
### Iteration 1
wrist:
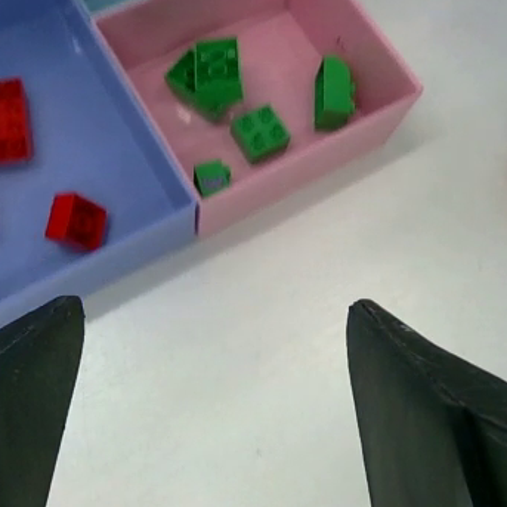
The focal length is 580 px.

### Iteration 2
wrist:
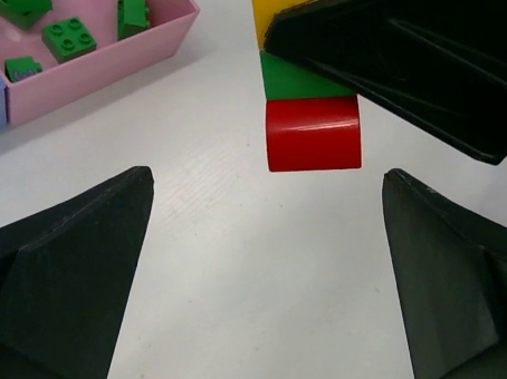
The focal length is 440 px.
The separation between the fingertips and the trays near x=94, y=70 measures 9.8 inches.
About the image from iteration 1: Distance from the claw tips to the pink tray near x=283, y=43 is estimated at 14.1 inches.
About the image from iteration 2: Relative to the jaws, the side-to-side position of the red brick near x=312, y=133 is 0.6 inches to the right.
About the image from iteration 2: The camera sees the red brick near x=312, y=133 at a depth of 5.5 inches.
